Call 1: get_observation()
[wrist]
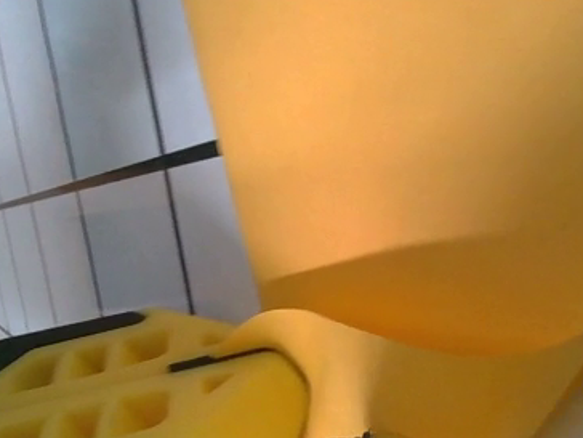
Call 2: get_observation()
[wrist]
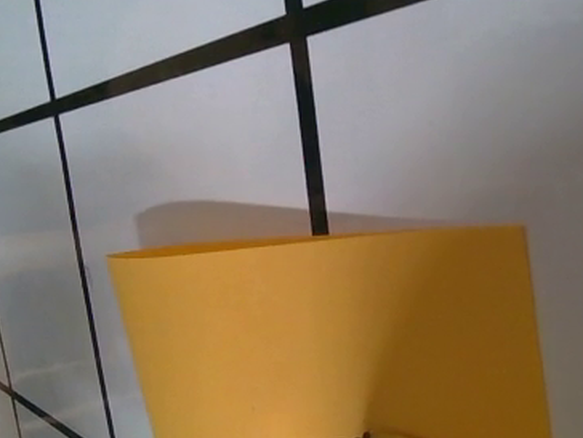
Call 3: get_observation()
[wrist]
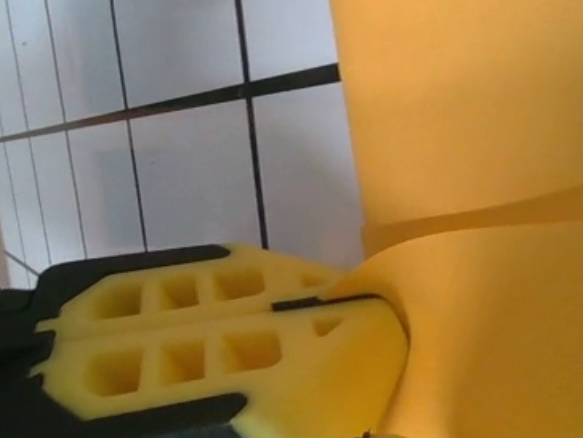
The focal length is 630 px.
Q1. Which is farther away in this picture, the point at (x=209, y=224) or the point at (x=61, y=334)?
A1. point at (x=209, y=224)

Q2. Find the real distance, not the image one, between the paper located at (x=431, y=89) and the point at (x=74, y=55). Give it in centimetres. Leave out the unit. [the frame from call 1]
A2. 17.8

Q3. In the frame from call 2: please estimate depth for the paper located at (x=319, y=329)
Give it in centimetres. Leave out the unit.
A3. 9.5

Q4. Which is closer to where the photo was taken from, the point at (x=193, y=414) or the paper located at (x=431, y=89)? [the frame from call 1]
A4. paper located at (x=431, y=89)

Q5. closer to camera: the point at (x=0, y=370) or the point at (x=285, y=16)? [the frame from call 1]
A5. point at (x=285, y=16)

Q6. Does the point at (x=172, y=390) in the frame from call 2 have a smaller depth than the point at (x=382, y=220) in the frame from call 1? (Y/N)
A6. N

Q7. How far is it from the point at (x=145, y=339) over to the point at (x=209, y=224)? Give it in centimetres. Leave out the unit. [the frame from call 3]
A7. 8.8

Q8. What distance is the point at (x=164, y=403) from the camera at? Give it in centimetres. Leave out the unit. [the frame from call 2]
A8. 13.6

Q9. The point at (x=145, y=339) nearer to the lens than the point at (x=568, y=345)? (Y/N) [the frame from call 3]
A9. N

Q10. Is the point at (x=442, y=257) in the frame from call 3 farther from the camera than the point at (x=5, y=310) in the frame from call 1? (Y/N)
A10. N

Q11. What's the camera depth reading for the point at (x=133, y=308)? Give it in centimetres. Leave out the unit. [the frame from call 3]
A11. 13.4

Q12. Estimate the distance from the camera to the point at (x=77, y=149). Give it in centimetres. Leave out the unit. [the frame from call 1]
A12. 25.2

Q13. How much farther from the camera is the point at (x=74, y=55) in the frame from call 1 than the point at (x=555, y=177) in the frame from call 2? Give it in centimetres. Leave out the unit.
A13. 16.7

